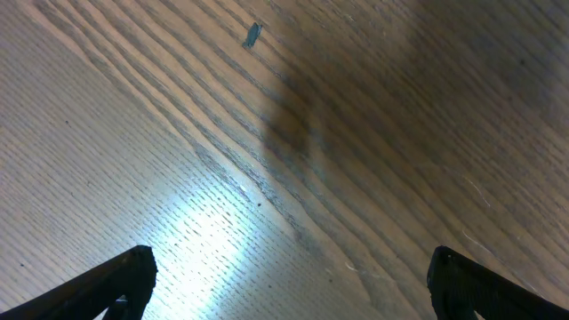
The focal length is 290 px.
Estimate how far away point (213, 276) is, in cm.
18.5
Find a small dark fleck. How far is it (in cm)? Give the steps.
Pixel: (253, 34)
Edge pixels: (246, 47), (258, 24)
Size in pixels = sqrt((258 - 246)**2 + (47 - 24)**2) = 26 px
Real size ~ 1.4 cm
Depth = focal length * real size / size in pixels = 290 * 1.4 / 26 = 15.6 cm
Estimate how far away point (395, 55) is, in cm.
16.2
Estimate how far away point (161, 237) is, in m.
0.18
